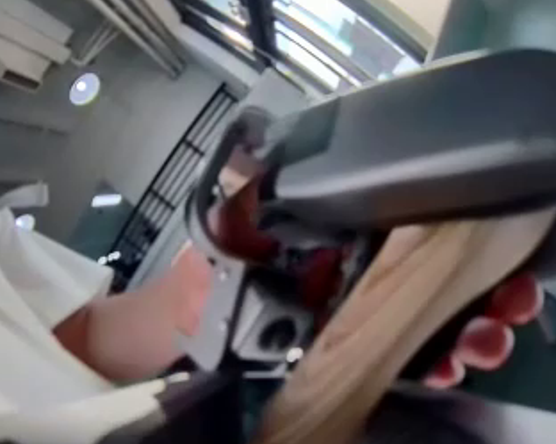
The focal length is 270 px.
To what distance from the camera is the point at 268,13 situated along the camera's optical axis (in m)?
2.237

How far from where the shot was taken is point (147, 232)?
5884 mm

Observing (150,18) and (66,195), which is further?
(66,195)

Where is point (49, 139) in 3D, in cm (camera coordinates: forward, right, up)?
(535.2, -556.0, 207.5)

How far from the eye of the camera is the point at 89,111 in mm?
5498

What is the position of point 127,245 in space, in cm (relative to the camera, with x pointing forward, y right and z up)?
(592.3, -358.2, -51.1)

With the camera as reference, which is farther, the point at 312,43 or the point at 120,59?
the point at 120,59

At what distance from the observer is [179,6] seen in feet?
11.887

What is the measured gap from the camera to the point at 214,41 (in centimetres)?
406.9

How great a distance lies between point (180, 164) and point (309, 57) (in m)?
3.922

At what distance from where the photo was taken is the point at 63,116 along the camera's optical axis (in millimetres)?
4870

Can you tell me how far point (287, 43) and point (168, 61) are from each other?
360.6cm

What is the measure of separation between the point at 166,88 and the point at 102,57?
4.960 ft

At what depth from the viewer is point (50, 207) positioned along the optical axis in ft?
18.702

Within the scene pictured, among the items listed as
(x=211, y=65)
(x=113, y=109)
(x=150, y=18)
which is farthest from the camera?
(x=113, y=109)

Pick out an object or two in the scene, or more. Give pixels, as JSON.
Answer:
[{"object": "wooden handle", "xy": [378, 334]}]

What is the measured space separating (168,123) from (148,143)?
2.013 ft

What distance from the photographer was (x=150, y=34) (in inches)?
154.67
